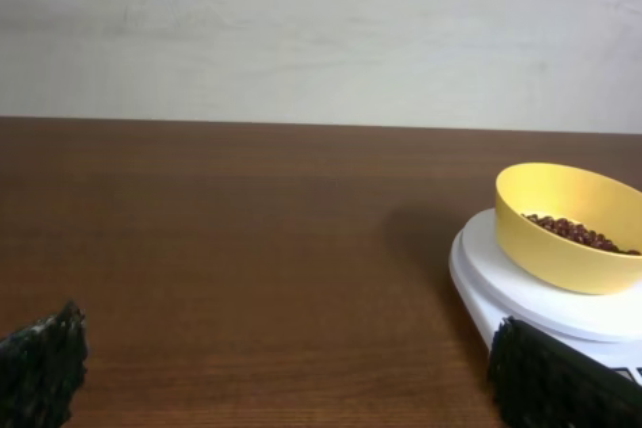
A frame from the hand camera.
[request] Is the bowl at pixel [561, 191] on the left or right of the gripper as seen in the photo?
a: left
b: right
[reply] b: right
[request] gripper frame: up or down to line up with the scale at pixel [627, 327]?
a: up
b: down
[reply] b: down
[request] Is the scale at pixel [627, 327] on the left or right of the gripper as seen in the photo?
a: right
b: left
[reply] a: right
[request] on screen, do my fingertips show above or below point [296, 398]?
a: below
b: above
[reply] b: above
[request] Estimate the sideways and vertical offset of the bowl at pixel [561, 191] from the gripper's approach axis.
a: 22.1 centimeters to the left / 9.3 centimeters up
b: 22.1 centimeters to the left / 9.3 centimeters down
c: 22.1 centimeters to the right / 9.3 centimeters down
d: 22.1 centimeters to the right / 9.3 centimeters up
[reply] c: 22.1 centimeters to the right / 9.3 centimeters down
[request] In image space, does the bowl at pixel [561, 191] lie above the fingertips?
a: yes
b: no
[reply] a: yes
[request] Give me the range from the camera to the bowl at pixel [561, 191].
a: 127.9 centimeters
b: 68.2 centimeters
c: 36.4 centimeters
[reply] c: 36.4 centimeters
